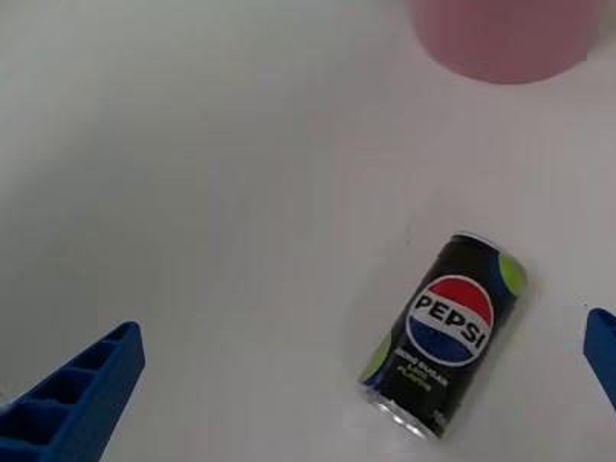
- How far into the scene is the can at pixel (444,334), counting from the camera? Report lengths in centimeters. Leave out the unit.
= 31.2
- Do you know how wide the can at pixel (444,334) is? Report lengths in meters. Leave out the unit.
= 0.049
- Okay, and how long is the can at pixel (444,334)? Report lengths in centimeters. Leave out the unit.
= 10.4
